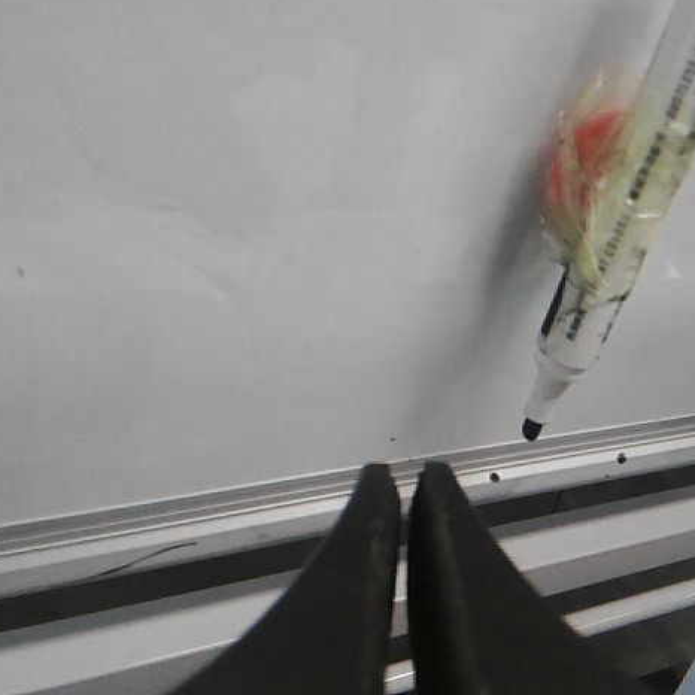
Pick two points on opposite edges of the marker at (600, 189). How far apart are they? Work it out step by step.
True size: about 2.6 cm
Edges: (551, 168), (663, 217)
Apparent size = sqrt((663 - 551)^2 + (217 - 168)^2) = 122 px
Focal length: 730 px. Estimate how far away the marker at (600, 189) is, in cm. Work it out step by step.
Distance from the camera = focal length * true size / apparent size = 730 * 2.6 / 122 = 15.6 cm
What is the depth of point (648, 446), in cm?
22.9
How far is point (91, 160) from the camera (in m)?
0.13
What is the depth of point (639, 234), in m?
0.15
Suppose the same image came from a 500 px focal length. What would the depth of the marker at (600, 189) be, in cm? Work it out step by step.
Distance from the camera = focal length * true size / apparent size = 500 * 2.6 / 122 = 10.7 cm
